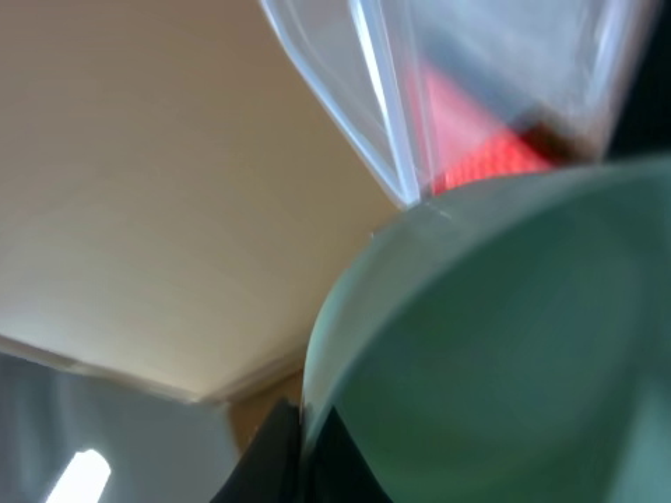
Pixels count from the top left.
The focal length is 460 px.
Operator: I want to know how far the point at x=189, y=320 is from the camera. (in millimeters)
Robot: Approx. 995 millimeters.
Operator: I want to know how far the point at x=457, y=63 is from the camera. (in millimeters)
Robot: Approx. 318 millimeters.
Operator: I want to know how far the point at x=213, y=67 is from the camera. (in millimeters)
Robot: Approx. 566 millimeters.
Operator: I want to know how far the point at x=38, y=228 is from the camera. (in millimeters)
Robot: Approx. 626 millimeters.
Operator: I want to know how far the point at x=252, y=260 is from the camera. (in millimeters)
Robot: Approx. 925 millimeters.
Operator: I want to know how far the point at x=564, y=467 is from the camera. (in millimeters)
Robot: Approx. 139 millimeters.
